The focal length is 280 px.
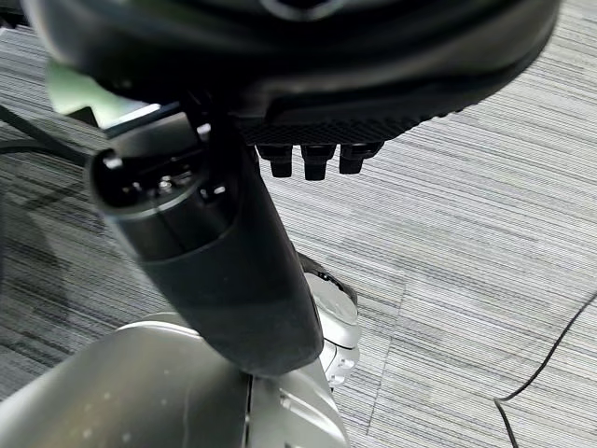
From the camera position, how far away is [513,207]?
2.096ft

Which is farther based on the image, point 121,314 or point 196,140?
point 121,314

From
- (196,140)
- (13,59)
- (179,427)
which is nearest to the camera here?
(196,140)

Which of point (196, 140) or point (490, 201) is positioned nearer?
point (196, 140)

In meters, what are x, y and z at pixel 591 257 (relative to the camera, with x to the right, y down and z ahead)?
(0.639, 0.051, 0.604)

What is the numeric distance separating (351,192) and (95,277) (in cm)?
63.7

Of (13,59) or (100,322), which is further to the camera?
(13,59)

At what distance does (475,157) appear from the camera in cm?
67.2

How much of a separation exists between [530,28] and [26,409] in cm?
18.6

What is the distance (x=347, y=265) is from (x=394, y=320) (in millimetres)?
151

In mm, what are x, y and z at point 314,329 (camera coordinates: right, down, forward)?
(6, 36, 106)

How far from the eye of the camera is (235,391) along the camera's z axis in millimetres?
130

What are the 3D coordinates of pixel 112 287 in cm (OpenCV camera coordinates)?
(-43.2, 12.6, 65.4)

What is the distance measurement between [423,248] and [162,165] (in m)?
0.66

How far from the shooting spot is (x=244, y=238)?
2.45 inches

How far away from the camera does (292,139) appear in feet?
0.25

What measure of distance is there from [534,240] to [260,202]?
0.77 metres

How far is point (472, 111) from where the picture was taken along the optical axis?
70.2 centimetres

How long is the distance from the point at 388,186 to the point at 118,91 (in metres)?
0.68

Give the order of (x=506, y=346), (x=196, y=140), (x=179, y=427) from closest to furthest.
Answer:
(x=196, y=140), (x=179, y=427), (x=506, y=346)

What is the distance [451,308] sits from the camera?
601mm

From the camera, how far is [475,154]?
2.212 feet

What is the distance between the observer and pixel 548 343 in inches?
22.63
